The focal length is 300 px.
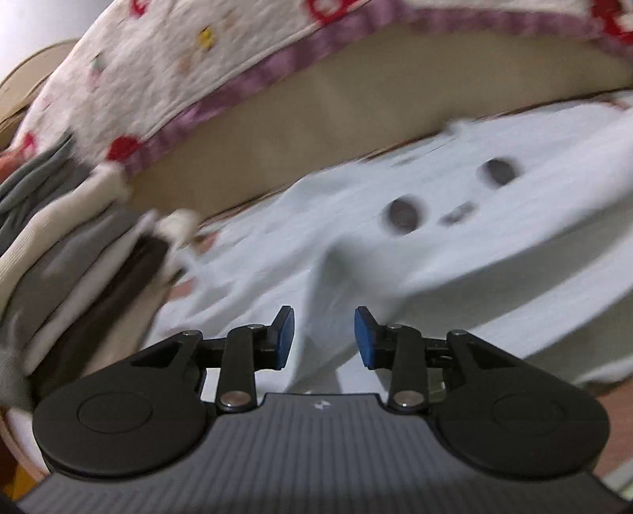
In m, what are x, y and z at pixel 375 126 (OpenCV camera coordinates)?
(0.092, -0.194, 0.455)

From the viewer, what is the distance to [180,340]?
90mm

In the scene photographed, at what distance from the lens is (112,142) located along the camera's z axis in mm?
476

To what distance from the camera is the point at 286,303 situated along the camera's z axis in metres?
0.277

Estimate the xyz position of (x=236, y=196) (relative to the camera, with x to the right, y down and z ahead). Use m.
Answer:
(-0.159, -0.093, 0.556)

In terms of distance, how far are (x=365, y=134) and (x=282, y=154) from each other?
0.482 feet

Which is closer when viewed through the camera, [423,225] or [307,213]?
[423,225]

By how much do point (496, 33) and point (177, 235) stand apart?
632mm

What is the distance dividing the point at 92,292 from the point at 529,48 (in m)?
0.759

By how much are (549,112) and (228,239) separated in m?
0.594

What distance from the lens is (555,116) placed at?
1.019ft

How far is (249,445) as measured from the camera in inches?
1.75

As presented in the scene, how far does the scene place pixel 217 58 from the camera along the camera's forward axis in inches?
15.29

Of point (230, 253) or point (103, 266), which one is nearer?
point (103, 266)

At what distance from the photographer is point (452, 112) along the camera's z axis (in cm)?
42.4

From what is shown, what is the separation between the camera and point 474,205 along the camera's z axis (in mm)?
257

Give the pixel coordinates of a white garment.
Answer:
(435, 237)

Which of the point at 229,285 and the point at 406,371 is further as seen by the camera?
the point at 229,285
